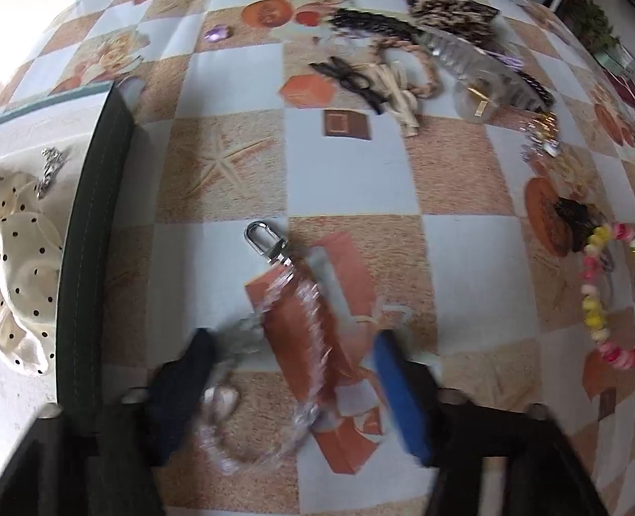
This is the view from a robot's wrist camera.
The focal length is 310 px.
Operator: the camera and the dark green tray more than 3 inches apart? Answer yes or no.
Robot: yes
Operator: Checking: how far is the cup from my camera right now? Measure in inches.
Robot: This photo doesn't show any cup.
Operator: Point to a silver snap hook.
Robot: 263,240
